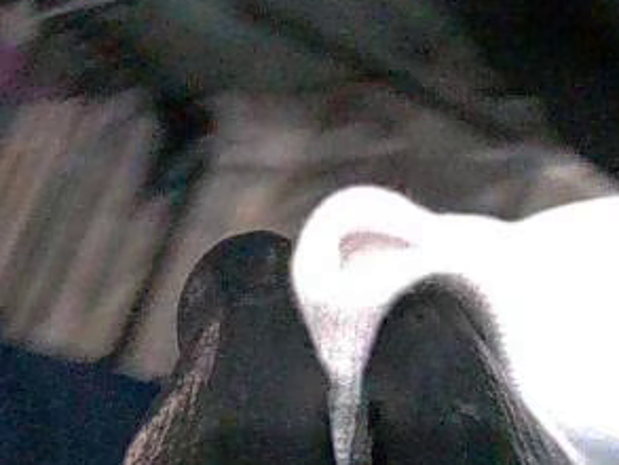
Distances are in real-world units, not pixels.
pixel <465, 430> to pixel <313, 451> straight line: 11 millimeters.
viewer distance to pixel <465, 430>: 62 millimeters.
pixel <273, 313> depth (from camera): 72 millimeters.
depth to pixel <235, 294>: 73 millimeters.
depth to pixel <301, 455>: 60 millimeters.
